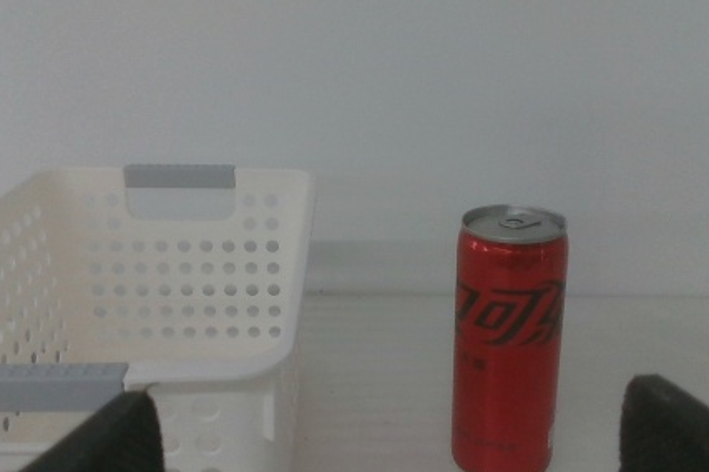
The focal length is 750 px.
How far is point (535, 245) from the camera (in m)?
0.35
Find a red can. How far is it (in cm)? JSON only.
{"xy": [513, 238], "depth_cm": 35.4}
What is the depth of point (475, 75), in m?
0.58
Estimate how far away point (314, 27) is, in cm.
56.4
